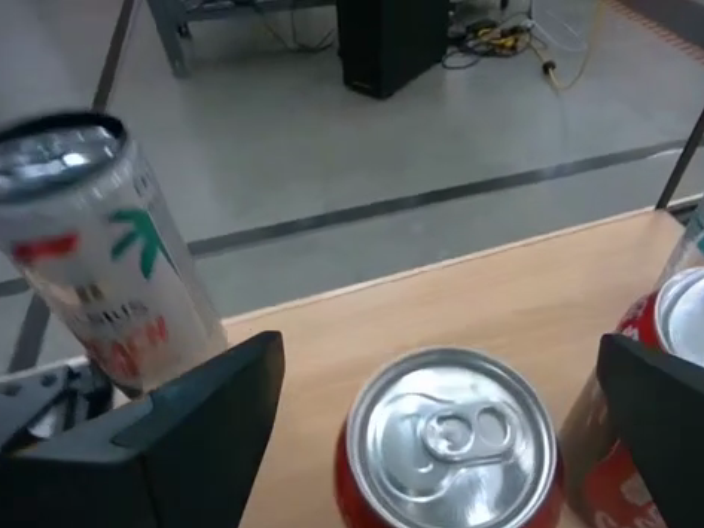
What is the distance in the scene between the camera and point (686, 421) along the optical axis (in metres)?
0.07

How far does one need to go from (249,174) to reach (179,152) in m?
0.37

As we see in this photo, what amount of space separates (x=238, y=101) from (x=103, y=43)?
118.9 centimetres

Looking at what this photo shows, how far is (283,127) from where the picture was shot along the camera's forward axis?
2190 mm

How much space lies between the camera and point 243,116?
7.473 ft

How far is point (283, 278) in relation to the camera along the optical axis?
1.54 meters

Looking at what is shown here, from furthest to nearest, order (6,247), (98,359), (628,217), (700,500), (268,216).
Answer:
(268,216) > (628,217) > (98,359) > (6,247) > (700,500)

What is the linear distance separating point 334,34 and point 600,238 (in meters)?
2.81

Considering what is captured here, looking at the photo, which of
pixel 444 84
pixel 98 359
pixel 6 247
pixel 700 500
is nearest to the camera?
pixel 700 500

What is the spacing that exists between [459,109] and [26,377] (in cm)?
216.3

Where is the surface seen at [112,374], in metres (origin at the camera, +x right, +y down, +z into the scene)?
(-0.106, 0.049, 0.225)

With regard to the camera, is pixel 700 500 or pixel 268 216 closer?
pixel 700 500

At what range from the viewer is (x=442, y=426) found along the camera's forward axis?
0.12m

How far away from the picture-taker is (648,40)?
2612 mm

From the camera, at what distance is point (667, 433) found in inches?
3.07

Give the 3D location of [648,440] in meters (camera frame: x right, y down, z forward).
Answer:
(0.055, 0.033, 0.083)

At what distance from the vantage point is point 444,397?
13.1cm

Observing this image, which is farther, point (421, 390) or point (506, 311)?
point (506, 311)

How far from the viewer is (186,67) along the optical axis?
2661mm

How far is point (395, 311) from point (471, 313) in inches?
1.91

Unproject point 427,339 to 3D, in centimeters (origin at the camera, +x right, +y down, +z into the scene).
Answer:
(4.7, 4.6, 29.1)

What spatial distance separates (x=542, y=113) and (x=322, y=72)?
1149mm

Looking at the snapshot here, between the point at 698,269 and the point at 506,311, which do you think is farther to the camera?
the point at 506,311
